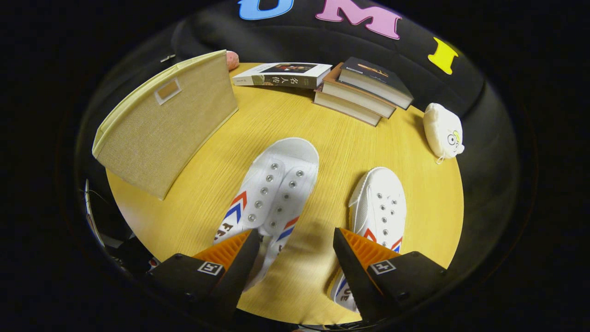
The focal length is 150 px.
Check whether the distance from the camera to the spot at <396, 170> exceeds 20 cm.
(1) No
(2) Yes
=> (2)
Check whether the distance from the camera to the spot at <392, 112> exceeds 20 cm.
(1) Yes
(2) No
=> (1)
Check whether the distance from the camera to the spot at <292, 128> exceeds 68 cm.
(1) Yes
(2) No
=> (2)
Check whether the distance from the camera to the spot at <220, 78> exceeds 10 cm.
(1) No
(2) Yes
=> (2)
